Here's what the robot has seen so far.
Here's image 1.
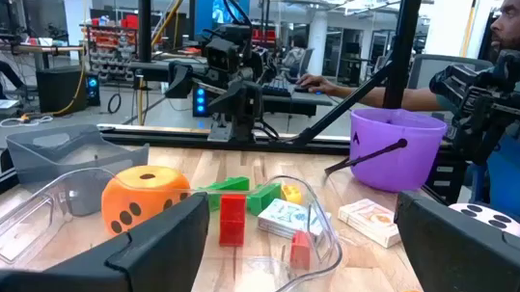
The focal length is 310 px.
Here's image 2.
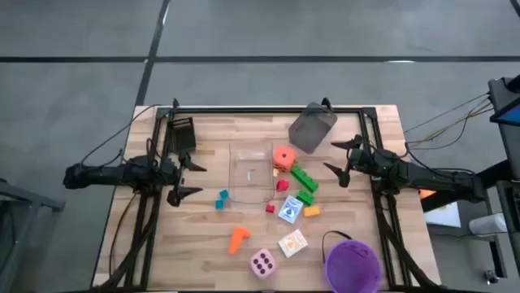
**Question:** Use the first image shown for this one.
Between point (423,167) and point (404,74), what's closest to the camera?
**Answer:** point (423,167)

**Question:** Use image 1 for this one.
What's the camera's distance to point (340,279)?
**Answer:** approximately 0.343 m

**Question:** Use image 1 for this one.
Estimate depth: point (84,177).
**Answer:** approximately 0.440 m

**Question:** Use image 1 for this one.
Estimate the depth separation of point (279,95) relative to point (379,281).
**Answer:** approximately 0.878 m

